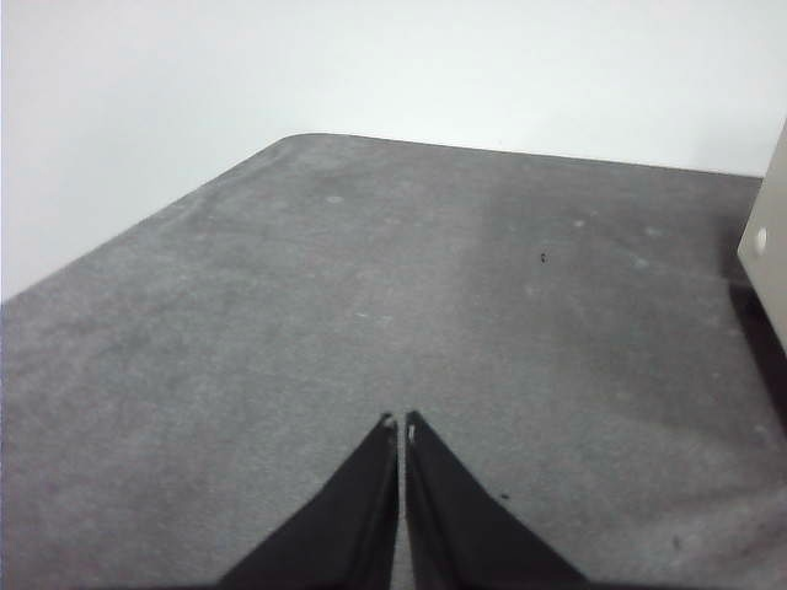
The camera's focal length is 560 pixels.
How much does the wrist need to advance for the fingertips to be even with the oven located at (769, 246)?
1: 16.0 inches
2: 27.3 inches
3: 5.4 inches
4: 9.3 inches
4: 9.3 inches
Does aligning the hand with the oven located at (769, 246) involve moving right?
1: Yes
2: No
1: Yes
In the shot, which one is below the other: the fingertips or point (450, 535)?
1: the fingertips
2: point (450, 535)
2: point (450, 535)
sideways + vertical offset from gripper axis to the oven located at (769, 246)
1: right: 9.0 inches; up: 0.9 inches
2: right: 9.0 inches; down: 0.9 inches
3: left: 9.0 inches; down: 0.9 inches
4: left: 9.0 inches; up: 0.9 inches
2: right: 9.0 inches; down: 0.9 inches
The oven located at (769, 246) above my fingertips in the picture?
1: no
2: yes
2: yes
